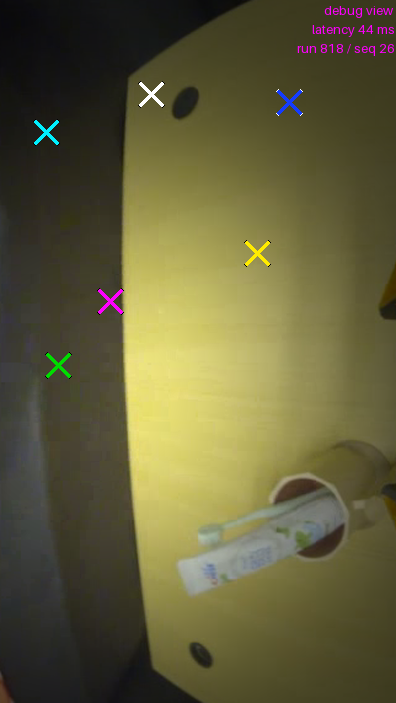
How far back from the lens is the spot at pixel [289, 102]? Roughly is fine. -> 41 cm
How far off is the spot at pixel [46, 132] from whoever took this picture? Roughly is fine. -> 43 cm
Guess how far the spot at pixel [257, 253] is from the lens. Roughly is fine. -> 45 cm
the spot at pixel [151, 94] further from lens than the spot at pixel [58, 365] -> yes
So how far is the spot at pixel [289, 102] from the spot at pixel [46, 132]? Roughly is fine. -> 35 cm
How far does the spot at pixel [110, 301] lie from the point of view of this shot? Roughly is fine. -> 56 cm
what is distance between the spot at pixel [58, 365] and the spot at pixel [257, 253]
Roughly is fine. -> 31 cm
